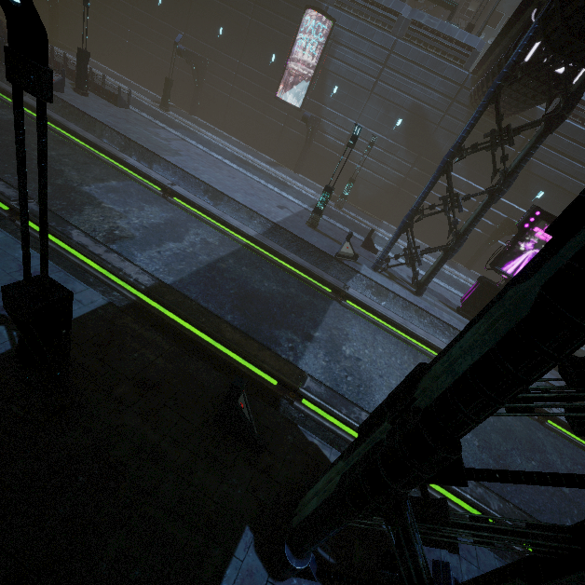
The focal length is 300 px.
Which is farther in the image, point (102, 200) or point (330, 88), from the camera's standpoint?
point (330, 88)

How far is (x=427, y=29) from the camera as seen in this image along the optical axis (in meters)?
21.9

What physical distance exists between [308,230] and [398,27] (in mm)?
18578

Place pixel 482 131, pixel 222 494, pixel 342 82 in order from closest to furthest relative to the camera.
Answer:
pixel 222 494 → pixel 482 131 → pixel 342 82

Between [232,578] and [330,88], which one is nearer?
[232,578]

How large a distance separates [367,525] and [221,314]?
7064 millimetres

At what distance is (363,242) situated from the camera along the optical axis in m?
18.3

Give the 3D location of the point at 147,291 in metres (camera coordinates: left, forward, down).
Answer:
(4.06, 8.35, -0.04)

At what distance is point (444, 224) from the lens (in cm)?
2617

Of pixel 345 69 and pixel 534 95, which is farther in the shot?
pixel 345 69

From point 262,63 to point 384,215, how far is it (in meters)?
17.2

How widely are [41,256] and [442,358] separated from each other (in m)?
4.28

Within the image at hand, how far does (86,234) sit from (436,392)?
408 inches

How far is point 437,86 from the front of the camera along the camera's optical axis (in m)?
22.5

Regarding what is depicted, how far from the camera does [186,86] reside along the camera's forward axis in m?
29.1

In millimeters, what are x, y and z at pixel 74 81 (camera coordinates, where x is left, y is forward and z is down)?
(15386, 20959, -14860)

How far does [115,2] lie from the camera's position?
2817 cm

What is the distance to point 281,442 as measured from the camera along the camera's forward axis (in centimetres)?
601

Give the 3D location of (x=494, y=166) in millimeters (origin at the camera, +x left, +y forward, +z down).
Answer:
(-9072, 13388, -5674)

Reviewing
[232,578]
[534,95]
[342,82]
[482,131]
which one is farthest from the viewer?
[342,82]

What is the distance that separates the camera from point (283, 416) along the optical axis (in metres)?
6.51

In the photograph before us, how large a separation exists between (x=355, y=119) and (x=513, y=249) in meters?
17.8

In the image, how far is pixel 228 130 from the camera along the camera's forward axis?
2945cm
